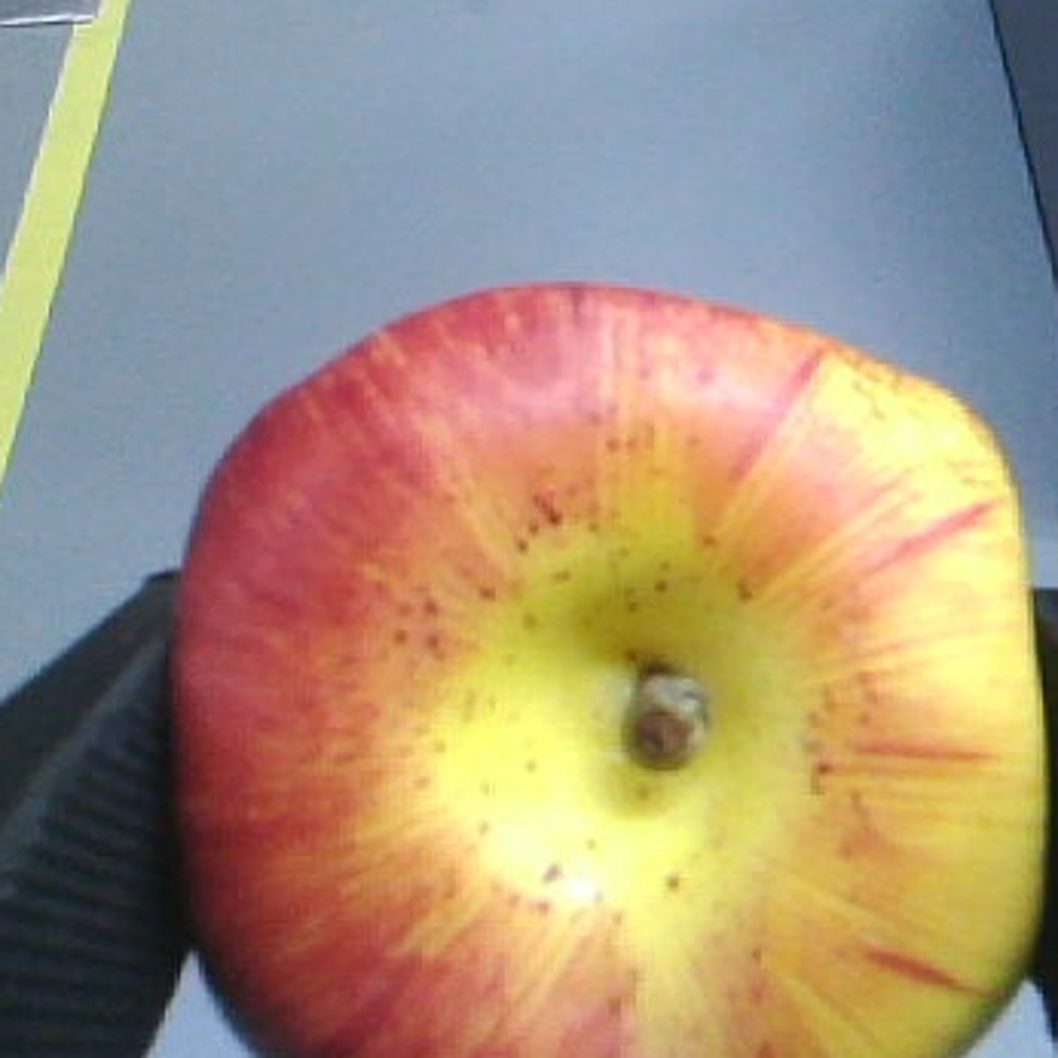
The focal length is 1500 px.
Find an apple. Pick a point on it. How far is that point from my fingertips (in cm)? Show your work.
Where the fingertips would meet: pixel (626, 691), depth ≈ 12.0 cm
Apple: pixel (625, 765), depth ≈ 13.1 cm
Ahead = object depth - fingertip depth = 13.1 - 12.0 = 1.1 cm
Right of the fingertips ≈ 0.0 cm
Down from the fingertips ≈ 0.9 cm
Total distance = √(ahead² + right² + down²) = √(1.1² + 0.0² + 0.9²) = 1.4 cm
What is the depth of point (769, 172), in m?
1.055
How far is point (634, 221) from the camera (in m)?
1.082
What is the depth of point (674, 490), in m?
0.137
